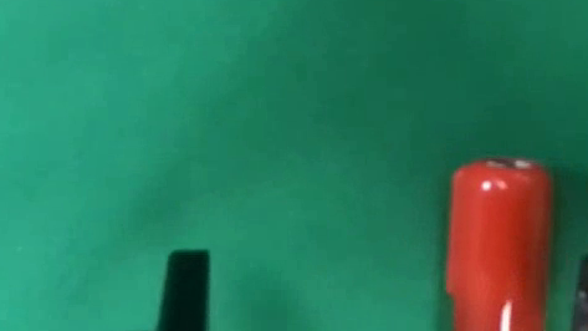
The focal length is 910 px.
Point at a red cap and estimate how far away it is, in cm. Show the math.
Position in the image: (501, 210)
Endpoints: (447, 252), (548, 258)
Apparent span = sqrt((548 - 447)^2 + (258 - 252)^2) = 101 px
True span: about 1.9 cm
Distance = focal length * true span / apparent span = 910 * 1.9 / 101 = 17.1 cm
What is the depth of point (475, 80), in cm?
18.3
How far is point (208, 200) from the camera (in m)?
0.192
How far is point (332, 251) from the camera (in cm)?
19.3
